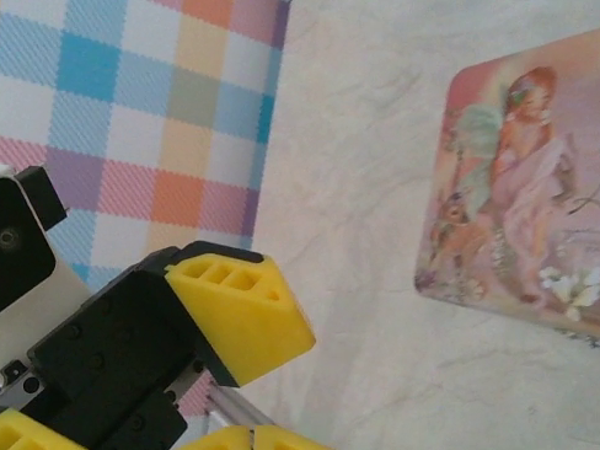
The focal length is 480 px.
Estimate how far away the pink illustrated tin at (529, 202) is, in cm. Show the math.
Real size ~ 17.9 cm
Opposite edges: (529, 51), (529, 320)
Size in the image = 320 - 51 = 269 px
Distance = focal length * real size / size in the image = 480 * 17.9 / 269 = 31.9 cm
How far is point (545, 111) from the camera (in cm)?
30.6
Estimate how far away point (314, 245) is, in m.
0.66
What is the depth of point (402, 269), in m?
0.51
